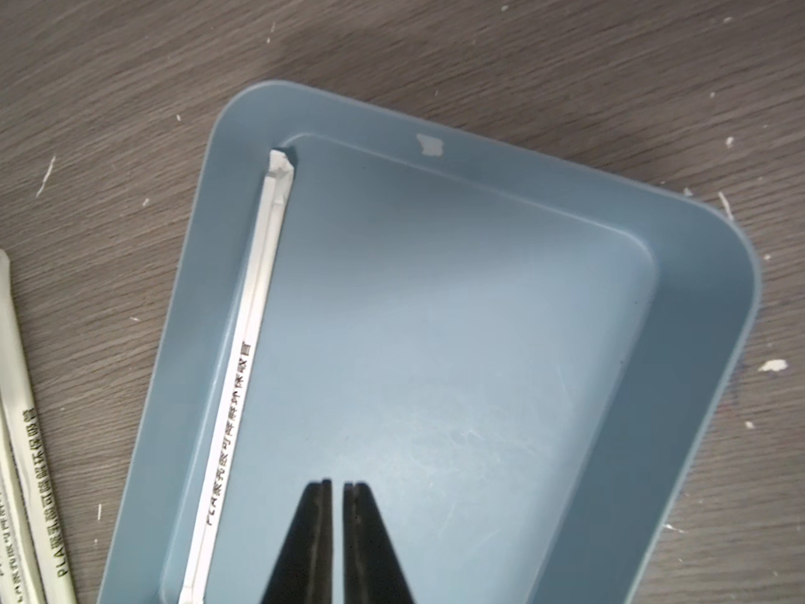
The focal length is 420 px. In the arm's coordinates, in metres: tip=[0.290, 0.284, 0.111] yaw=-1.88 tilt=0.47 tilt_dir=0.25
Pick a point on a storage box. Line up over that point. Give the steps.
Storage box: at (705, 338)
Spot straight below the gripper: (407, 371)
Offset right in the image ≈ 0.102 m
Offset up in the image ≈ 0.024 m
Image right, in the arm's axes = (cos(yaw), sin(yaw)) = (cos(-1.88), sin(-1.88)) = (-0.304, -0.953)
Image up, in the arm's axes = (-sin(yaw), cos(yaw)) = (0.953, -0.304)
Move = offset right × image right + offset up × image up = 0.102 × (-0.304, -0.953) + 0.024 × (0.953, -0.304) = (-0.008, -0.105) m
New position = tip + move = (0.290, 0.284) + (-0.008, -0.105) = (0.282, 0.179) m
Length of the move = √((-0.008)² + (-0.105)²) = 0.105 m
Lined up before the move (within 0.02 m)? 0.105 ≥ 0.02, so no
